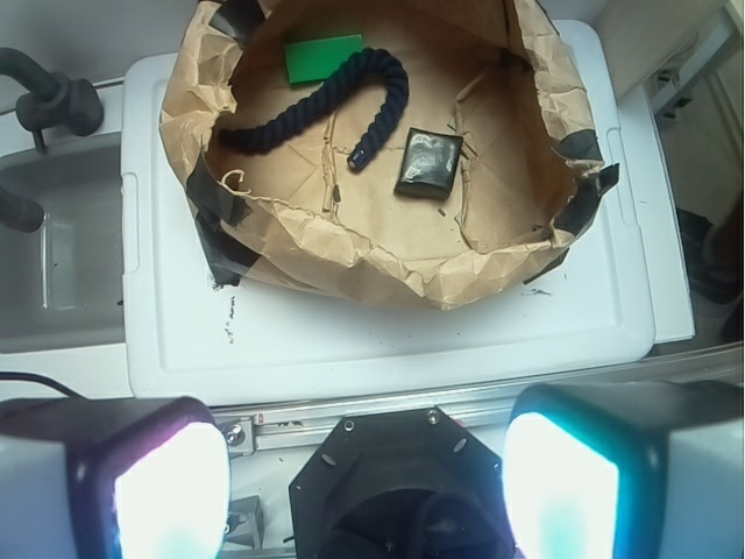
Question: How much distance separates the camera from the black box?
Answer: About 28.6 cm.

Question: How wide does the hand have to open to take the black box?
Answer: About 4.0 cm.

